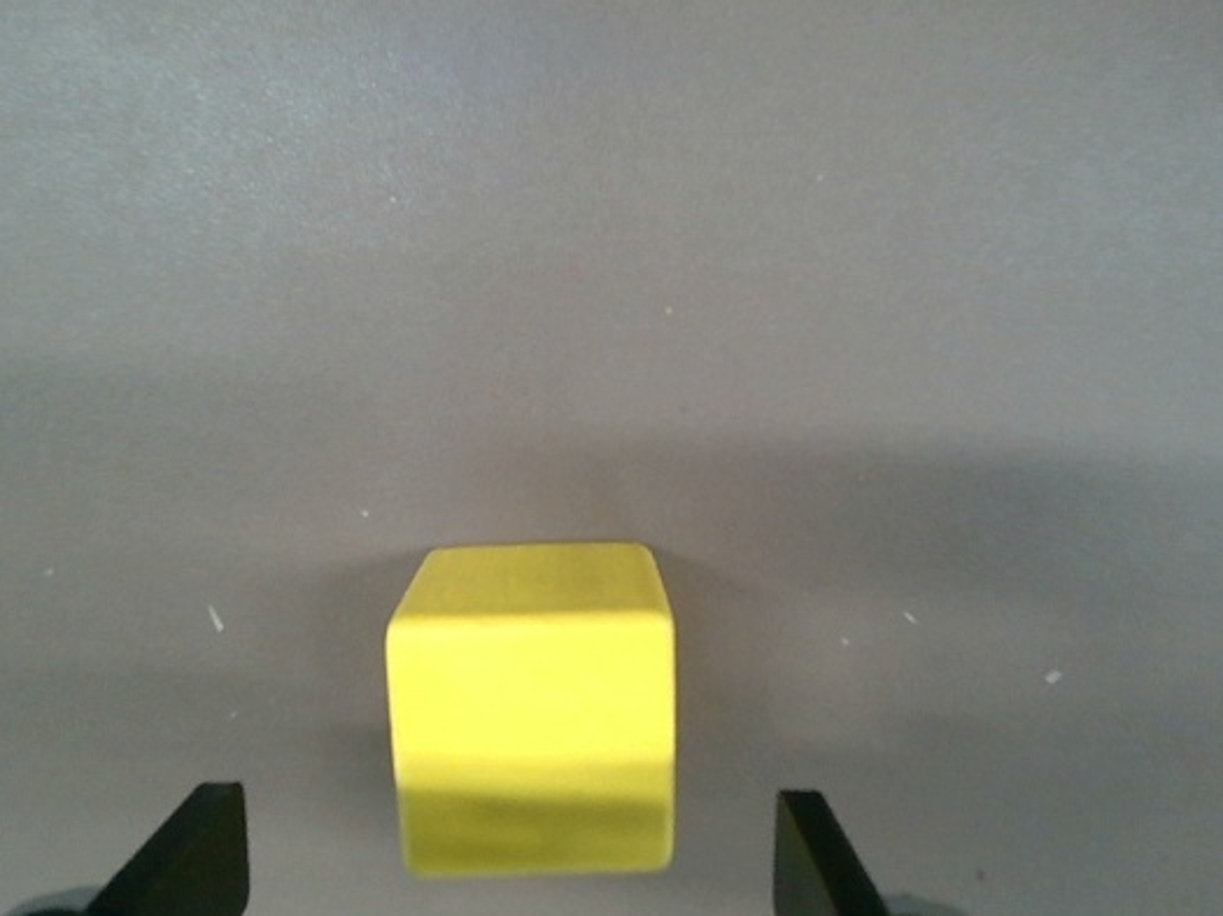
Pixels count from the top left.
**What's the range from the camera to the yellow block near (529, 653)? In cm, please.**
15.8 centimetres

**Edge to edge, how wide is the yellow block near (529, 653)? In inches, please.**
1.9 inches

